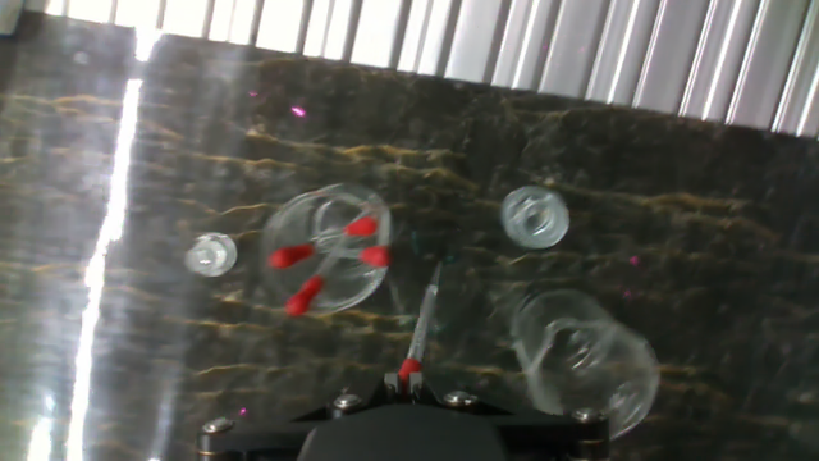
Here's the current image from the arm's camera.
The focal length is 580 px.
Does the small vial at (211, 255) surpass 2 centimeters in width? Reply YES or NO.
YES.
